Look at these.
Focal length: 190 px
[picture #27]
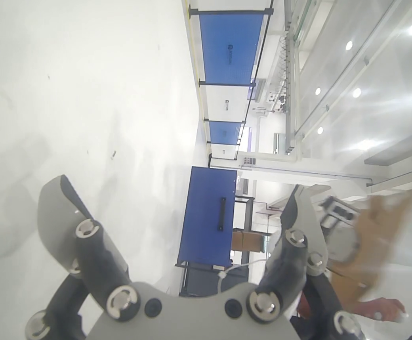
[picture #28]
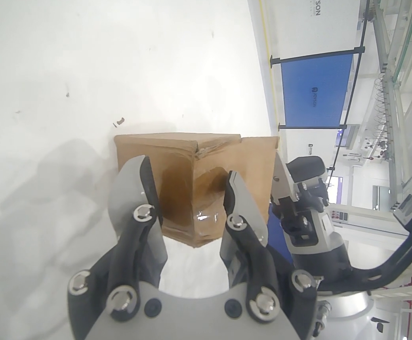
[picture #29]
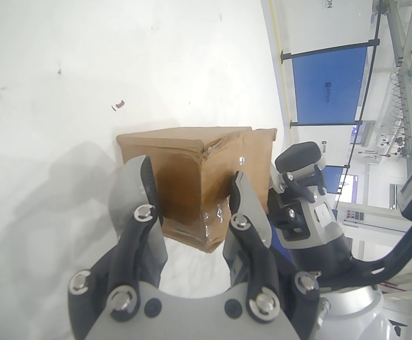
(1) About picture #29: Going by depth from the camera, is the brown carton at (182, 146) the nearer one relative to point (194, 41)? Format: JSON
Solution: {"estimate": true}
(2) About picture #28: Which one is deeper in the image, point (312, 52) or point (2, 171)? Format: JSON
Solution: {"estimate": "point (312, 52)"}
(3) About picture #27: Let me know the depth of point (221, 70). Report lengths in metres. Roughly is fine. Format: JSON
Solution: {"estimate_m": 3.6}
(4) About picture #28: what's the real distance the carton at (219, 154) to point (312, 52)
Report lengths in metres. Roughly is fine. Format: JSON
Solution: {"estimate_m": 3.3}
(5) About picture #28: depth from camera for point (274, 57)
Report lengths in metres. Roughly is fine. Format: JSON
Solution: {"estimate_m": 2.9}
